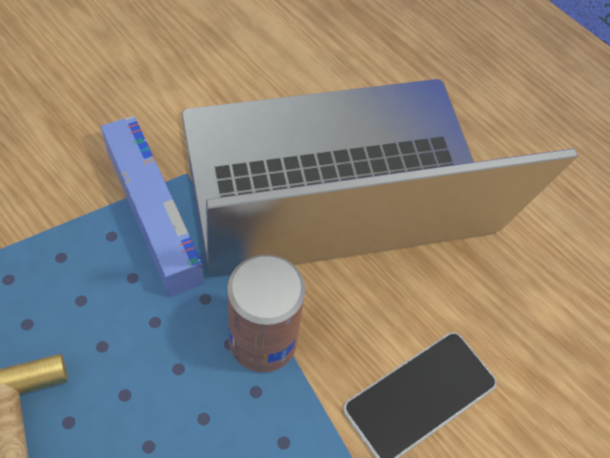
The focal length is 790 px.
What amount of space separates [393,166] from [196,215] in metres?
0.223

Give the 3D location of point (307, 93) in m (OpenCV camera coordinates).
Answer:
(0.003, -0.161, 0.944)

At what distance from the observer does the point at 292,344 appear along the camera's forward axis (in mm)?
733

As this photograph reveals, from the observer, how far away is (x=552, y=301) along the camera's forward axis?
0.825 meters

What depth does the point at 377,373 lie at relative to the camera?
2.532 ft

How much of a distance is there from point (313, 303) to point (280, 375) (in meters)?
0.083

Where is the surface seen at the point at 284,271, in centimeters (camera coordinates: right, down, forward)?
(-1.8, 3.6, 68.3)

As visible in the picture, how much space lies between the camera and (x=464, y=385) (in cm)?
76.3

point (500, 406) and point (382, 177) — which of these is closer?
point (382, 177)

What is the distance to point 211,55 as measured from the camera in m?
0.964

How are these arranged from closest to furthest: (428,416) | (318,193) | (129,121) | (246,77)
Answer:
1. (318,193)
2. (428,416)
3. (129,121)
4. (246,77)

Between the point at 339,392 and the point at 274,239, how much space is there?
16.3cm

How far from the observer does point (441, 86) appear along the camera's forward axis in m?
0.947

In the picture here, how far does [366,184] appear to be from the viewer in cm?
64.2

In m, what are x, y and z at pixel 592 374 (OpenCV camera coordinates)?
(0.285, 0.144, 0.787)

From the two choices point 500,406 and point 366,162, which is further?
point 366,162

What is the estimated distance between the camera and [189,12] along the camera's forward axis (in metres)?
0.997

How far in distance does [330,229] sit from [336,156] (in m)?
0.171

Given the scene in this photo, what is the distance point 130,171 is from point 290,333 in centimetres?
25.2

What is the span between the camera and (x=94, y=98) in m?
0.918

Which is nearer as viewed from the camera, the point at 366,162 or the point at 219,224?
the point at 219,224

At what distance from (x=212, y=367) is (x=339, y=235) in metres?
0.176

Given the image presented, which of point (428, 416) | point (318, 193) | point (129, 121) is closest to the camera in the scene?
point (318, 193)
